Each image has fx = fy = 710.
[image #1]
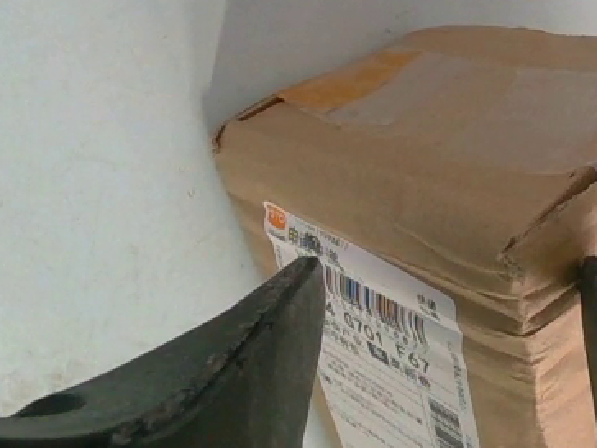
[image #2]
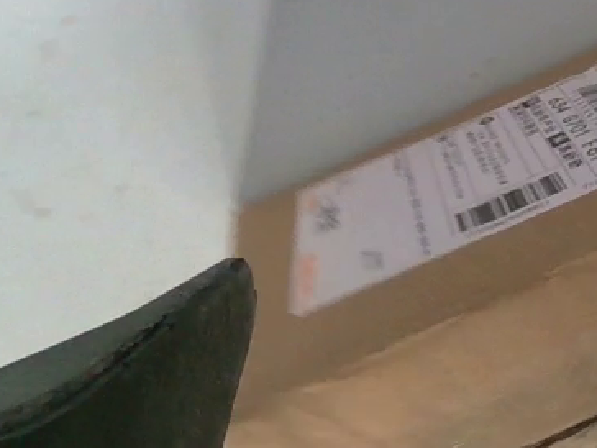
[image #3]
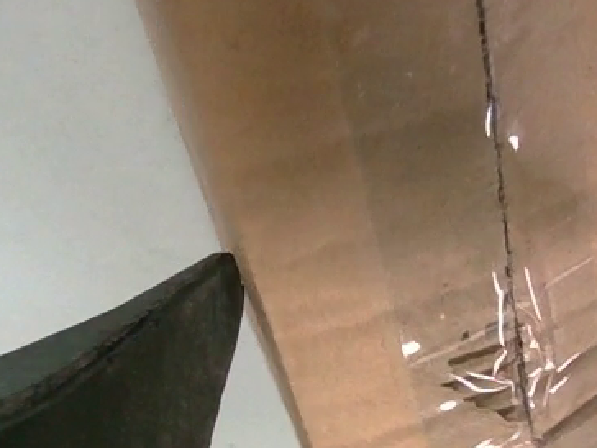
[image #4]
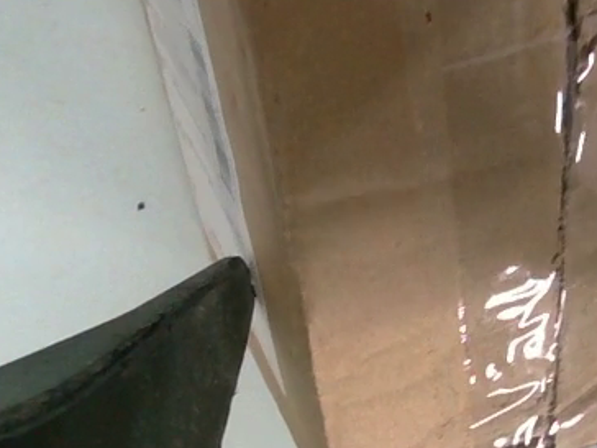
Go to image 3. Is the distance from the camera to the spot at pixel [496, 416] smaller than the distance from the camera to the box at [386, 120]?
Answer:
nope
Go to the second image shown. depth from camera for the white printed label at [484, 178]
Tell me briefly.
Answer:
8.6 inches, roughly.
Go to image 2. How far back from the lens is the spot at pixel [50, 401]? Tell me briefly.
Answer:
It's about 3.3 inches away.
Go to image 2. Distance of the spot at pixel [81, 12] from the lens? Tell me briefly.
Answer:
Estimated at 9.8 inches.
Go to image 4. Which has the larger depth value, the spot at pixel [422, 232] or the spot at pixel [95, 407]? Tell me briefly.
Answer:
The spot at pixel [422, 232] is farther.
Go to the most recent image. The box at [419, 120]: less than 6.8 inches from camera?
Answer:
yep
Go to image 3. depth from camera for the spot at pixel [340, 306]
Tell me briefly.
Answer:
Looks like 6.0 inches.
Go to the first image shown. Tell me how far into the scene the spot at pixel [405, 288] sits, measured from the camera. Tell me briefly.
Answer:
Roughly 6.5 inches.
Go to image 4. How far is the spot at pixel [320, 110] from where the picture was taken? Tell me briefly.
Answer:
I'd estimate 4.1 inches.
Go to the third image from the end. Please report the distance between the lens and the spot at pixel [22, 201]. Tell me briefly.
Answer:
It's 11.1 inches away.
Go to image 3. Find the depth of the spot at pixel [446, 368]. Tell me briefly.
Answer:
6.5 inches, roughly.
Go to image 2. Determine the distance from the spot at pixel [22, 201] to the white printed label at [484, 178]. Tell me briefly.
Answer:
Straight line: 6.7 inches.
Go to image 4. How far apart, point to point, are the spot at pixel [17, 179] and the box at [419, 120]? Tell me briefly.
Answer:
Straight line: 5.4 inches.
